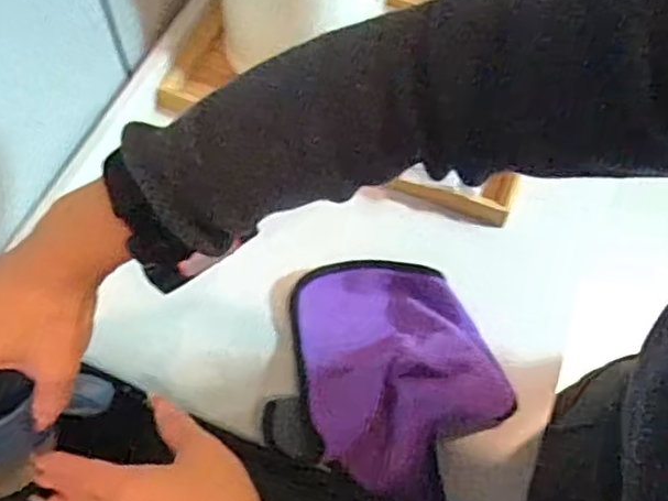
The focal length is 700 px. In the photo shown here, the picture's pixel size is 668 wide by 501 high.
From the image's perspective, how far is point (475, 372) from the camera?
19.85 inches

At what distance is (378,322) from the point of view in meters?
0.534

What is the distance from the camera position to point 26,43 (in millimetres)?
534

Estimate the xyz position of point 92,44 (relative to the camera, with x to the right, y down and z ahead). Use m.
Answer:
(-0.194, -0.166, 0.557)

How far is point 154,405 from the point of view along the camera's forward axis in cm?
42.1

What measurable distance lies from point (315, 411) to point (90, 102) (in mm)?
322

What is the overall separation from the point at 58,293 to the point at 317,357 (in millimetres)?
224

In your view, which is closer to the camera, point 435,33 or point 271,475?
point 435,33

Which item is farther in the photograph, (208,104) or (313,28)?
(313,28)

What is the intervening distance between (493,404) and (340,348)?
115 mm

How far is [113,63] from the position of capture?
0.576 metres

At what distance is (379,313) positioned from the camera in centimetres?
53.6

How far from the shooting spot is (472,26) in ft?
1.013

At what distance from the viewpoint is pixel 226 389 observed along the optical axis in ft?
1.683

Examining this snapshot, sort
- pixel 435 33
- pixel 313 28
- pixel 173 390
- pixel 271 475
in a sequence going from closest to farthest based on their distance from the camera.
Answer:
pixel 435 33 < pixel 271 475 < pixel 173 390 < pixel 313 28

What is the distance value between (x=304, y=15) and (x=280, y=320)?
0.795 ft

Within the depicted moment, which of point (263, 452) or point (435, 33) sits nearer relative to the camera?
point (435, 33)

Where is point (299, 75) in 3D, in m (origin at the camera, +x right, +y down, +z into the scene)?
(-0.016, -0.083, 0.334)

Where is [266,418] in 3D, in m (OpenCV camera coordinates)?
(-0.047, 0.118, 0.491)

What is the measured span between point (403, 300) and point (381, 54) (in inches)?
9.85

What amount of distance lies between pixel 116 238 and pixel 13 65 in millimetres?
286

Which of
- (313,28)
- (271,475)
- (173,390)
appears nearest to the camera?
(271,475)

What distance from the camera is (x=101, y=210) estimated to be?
342 millimetres
